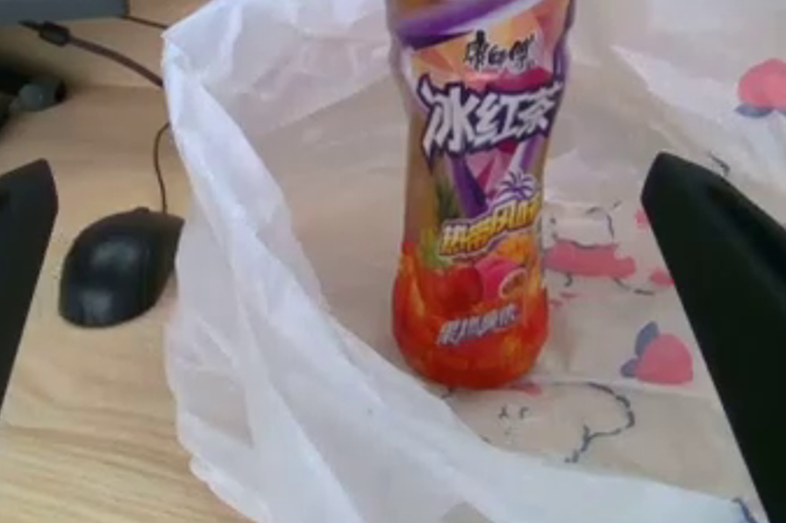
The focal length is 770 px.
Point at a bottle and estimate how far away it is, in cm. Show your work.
Pixel: (480, 12)
Edges: (403, 91), (561, 91)
Span in pixels = 561 - 403 = 158 px
Physical span ≈ 5.1 cm
Distance from the camera = focal length * physical span / span in pixels = 770 * 5.1 / 158 = 24.9 cm
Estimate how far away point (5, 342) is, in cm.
10.2
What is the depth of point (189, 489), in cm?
28.1
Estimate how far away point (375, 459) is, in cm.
20.9
